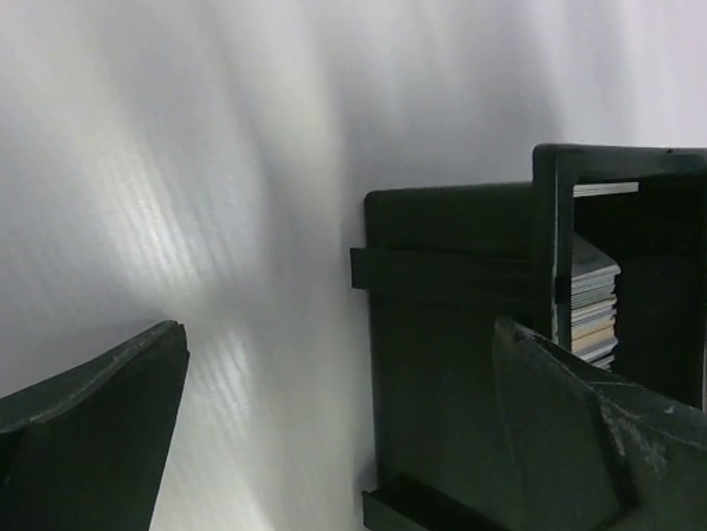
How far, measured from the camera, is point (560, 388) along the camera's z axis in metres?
0.10

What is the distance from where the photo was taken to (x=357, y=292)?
193 mm

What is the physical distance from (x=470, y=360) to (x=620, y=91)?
0.771 feet

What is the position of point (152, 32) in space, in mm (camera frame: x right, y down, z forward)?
(-53, -61, 140)

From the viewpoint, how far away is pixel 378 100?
193mm

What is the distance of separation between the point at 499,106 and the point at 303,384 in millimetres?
149

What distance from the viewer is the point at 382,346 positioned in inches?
7.47

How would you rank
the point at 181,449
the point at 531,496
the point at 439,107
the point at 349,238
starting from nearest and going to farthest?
the point at 531,496 → the point at 181,449 → the point at 349,238 → the point at 439,107

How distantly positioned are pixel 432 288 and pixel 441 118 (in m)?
0.09

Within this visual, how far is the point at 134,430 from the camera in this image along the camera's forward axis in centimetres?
11.0

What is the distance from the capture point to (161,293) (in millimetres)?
146

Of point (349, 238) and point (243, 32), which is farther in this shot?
point (349, 238)

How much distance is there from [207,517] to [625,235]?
186mm

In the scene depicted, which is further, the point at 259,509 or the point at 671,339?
the point at 671,339

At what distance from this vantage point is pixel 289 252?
17.3 cm

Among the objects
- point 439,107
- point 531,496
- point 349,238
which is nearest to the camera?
point 531,496

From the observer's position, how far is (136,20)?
0.14 m

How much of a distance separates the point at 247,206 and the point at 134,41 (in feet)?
0.18

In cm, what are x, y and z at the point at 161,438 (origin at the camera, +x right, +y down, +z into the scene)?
(-4.6, 4.1, 12.7)

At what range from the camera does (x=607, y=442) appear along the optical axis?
85 millimetres

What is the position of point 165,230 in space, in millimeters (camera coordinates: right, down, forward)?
(-51, -10, 146)

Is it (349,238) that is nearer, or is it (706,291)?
(349,238)

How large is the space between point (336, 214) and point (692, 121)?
1.092 feet
